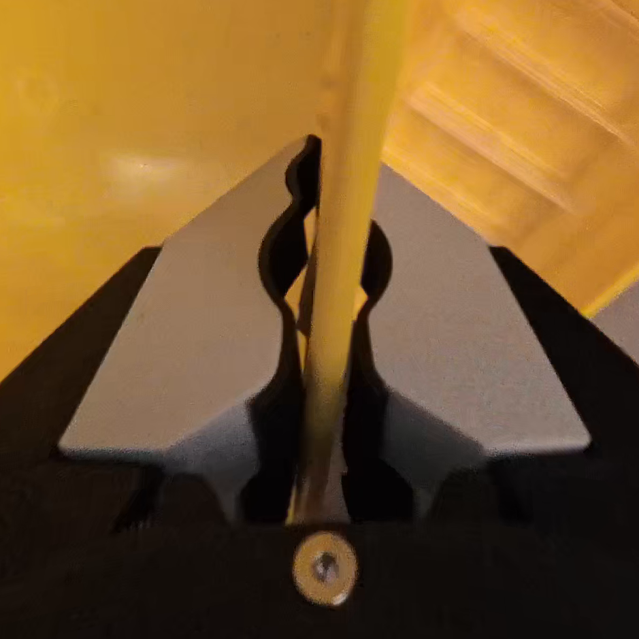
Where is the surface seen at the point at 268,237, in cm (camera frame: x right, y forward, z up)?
(-0.9, 9.7, 1.6)

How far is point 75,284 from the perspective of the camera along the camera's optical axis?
21.7cm

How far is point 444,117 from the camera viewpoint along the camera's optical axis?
0.365 m

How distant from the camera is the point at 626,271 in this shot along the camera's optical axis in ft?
0.996

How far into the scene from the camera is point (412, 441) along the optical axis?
2.94 inches

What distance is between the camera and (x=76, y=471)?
69mm

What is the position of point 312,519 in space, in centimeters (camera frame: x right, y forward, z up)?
(-0.1, 12.4, -3.7)

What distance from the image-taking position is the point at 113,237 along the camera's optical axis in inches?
7.69

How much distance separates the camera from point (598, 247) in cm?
33.4

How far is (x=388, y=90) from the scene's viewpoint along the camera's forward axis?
65 millimetres

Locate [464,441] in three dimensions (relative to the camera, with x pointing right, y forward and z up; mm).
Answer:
(17, 70, -13)

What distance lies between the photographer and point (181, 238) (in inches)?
3.82
